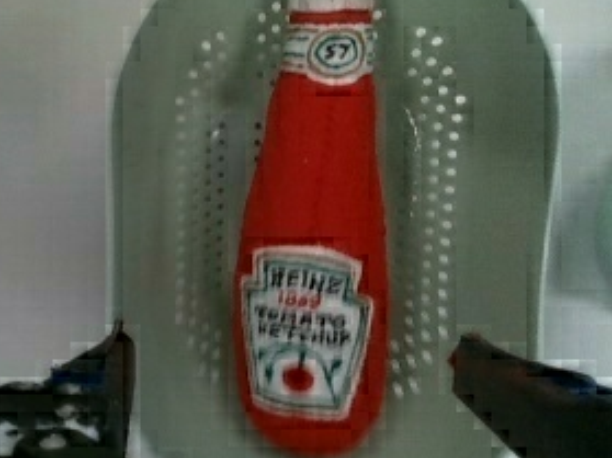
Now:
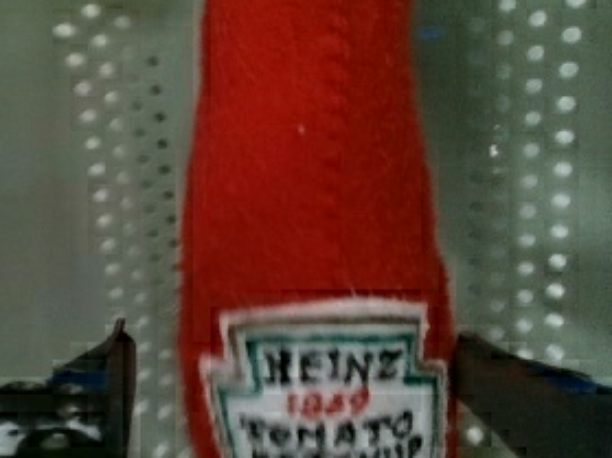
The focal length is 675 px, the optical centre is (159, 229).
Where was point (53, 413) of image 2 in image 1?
on the gripper
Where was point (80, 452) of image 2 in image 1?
on the gripper
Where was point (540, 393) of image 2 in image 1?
on the gripper
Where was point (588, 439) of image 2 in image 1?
on the gripper
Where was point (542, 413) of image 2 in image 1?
on the gripper
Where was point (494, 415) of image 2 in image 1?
on the gripper
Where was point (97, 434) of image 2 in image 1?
on the gripper
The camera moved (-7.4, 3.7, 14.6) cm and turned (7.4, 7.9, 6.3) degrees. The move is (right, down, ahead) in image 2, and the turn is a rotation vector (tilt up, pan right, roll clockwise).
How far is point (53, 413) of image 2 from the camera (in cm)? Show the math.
Same point in image 1: it moves with the camera, so can't triangulate
Depth ≈ 11.2 cm
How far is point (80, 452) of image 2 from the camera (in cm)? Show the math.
Same point in image 1: it moves with the camera, so can't triangulate
Depth ≈ 9.9 cm
